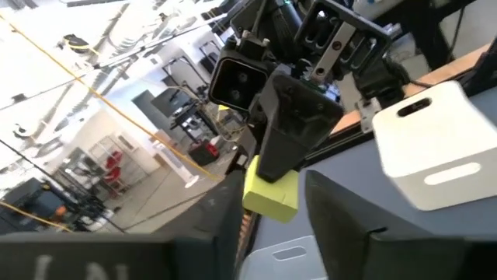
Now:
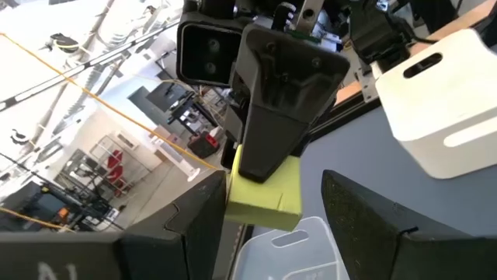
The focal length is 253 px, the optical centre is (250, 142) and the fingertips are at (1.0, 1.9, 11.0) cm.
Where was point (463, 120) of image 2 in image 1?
[440, 165]
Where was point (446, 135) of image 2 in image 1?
[426, 175]
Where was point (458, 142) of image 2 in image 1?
[436, 182]
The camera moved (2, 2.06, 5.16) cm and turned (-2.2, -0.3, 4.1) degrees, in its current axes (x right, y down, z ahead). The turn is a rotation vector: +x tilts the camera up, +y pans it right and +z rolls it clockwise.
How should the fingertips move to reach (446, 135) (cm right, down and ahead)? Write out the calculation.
Match in image 1: (426, 175)
Lens distortion: small
With the camera's turn undone = (426, 175) rotated by (2.2, 0.3, -4.1) degrees = (429, 153)
Shift in y = 153 - 135 = 18 px
Pixels from centre = 153 - 142 = 11 px
Depth = (focal length × move down - pixels from centre × move ahead) / shift = (253 × 2.06 - 11 × 5.16) / 18 = (521.18 - 56.76) / 18 = 464.42 / 18 = 25.8 cm
Right of the camera ≈ 20.3 cm
Down from the camera ≈ -0.7 cm
Offset = (right, down, depth) - fingertips = (20.3, -0.7, 25.8) - (1.0, 1.9, 11.0) = (19.3, -2.6, 14.8) cm
Is that point where the fingertips would close? no
